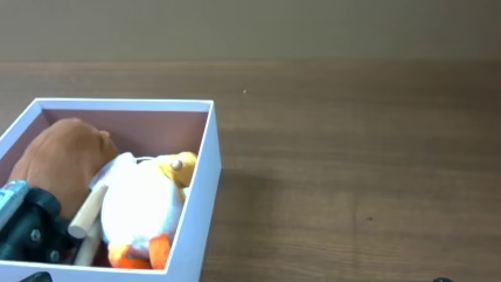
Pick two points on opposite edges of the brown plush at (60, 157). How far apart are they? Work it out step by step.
Physical size ≈ 5.9 cm
Endpoints: (35, 139), (91, 179)
Size in the image = sqrt((91 - 35)^2 + (179 - 139)^2) = 69 px
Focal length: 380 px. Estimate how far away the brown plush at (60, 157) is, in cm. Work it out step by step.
Depth = focal length * physical size / size in the image = 380 * 5.9 / 69 = 32.5 cm
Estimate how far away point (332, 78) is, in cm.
56.9
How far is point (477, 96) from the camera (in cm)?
52.0
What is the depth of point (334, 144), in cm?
45.7
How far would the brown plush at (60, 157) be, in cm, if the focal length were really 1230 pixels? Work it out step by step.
Depth = focal length * physical size / size in the image = 1230 * 5.9 / 69 = 105.2 cm
